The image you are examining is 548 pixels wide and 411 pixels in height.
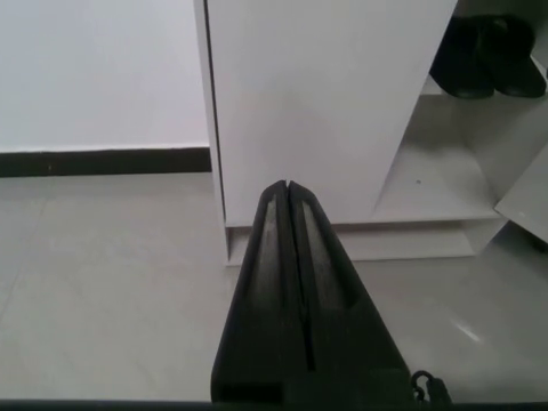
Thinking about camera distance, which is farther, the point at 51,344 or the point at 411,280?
the point at 411,280

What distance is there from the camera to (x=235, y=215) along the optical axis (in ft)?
1.632

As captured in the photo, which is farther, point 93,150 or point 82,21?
point 93,150

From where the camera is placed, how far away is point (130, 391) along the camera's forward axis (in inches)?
19.26

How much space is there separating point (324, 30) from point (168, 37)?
0.304 m

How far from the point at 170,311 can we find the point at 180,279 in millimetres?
55

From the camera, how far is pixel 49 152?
0.648 meters

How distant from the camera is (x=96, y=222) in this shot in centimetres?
64.4

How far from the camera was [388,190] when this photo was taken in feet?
1.868

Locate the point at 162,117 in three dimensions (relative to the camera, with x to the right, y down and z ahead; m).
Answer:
(-0.191, -0.150, 0.627)

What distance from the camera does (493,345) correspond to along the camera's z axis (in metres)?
0.570

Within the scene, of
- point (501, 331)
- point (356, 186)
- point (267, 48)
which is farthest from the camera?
point (501, 331)

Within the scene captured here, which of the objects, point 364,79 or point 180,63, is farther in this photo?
point 180,63

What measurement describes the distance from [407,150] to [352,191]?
193 mm

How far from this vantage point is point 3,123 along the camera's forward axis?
605 millimetres

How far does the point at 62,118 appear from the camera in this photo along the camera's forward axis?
60.9cm

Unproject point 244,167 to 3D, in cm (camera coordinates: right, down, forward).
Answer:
(-3.5, -4.4, 43.0)

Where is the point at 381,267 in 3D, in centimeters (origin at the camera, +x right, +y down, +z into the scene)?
(18.1, 10.6, 63.8)

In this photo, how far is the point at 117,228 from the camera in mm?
640

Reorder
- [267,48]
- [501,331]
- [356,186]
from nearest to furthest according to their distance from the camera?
[267,48], [356,186], [501,331]

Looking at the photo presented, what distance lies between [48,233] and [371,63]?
1.913 ft

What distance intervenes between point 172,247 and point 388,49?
451 millimetres

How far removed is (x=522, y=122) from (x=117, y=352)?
25.24 inches
